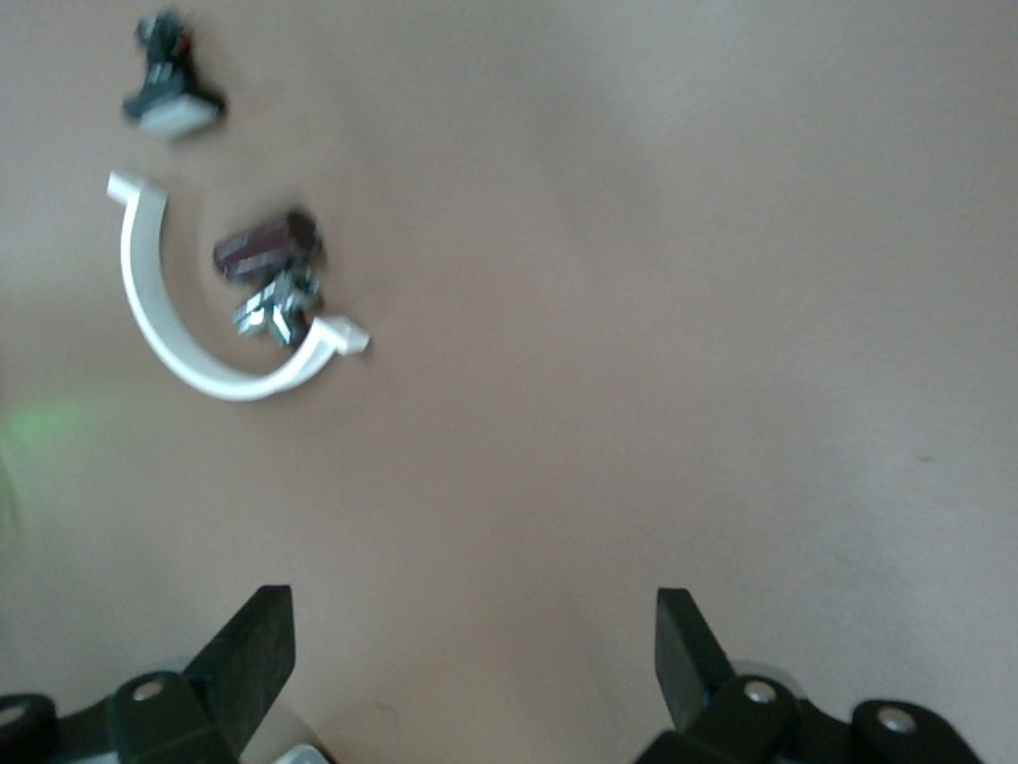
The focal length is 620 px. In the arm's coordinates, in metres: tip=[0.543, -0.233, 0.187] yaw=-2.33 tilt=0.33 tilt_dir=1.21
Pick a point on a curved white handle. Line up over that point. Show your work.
Curved white handle: pixel (334, 335)
Spot straight below the gripper: (599, 429)
Error right in the image ≈ -0.151 m
Error up in the image ≈ 0.051 m
Image right, in the arm's axes = (cos(yaw), sin(yaw)) = (cos(-2.33), sin(-2.33)) = (-0.688, -0.725)
Image up, in the arm's axes = (-sin(yaw), cos(yaw)) = (0.725, -0.688)
Move = error right × image right + error up × image up = -0.151 × (-0.688, -0.725) + 0.051 × (0.725, -0.688) = (0.141, 0.074) m
Target = tip + move = (0.543, -0.233) + (0.141, 0.074) = (0.684, -0.159) m
Length of the move = √(0.141² + 0.074²) = 0.159 m
Lined up to begin with (within 0.02 m)? 0.159 ≥ 0.02, so no
